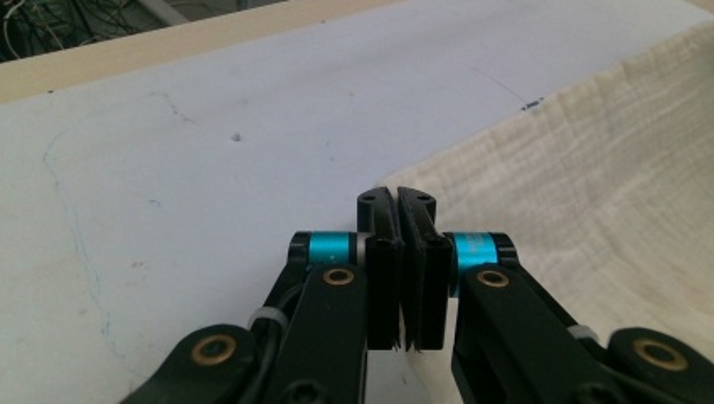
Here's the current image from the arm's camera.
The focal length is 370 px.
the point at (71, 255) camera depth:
16.4 centimeters
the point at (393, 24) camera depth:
31.9 centimeters
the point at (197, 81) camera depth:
24.6 centimeters
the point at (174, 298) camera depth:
15.7 centimeters
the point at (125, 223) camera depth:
17.7 centimeters
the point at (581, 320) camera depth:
16.9 centimeters
